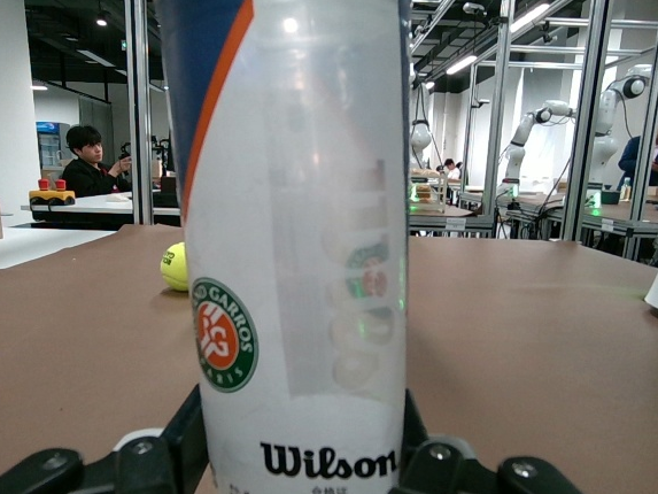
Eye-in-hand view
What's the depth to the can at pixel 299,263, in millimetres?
108 mm
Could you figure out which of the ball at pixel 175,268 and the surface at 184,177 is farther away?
the ball at pixel 175,268
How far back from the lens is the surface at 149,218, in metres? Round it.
1.22 m
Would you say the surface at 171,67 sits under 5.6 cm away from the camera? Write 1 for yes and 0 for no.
0
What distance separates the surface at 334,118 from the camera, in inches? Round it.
4 in
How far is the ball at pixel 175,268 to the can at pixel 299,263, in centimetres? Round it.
49 cm
